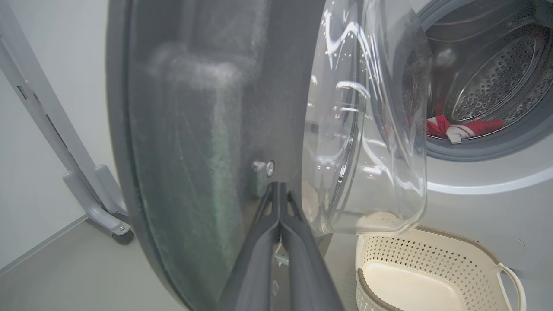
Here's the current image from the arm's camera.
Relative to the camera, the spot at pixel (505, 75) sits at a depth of 51 centimetres.
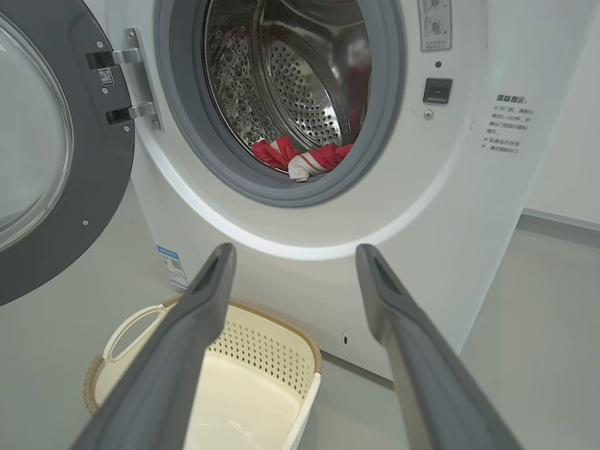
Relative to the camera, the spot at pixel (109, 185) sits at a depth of 39 centimetres.
